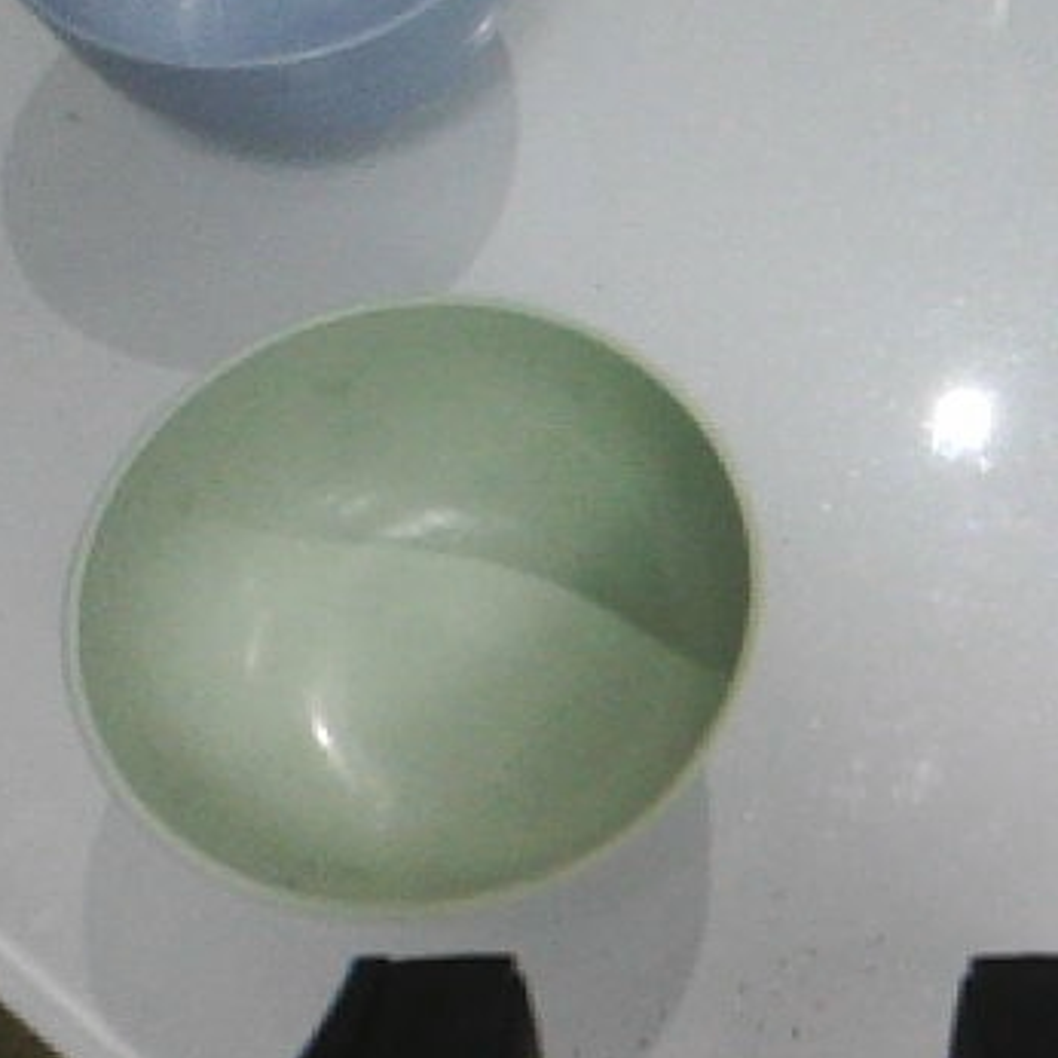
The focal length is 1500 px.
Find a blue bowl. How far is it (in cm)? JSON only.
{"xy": [285, 59], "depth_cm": 33.9}
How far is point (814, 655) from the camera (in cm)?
34.8
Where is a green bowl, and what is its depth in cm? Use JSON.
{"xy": [408, 610], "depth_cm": 35.0}
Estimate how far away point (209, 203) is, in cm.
40.1
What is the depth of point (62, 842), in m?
0.336
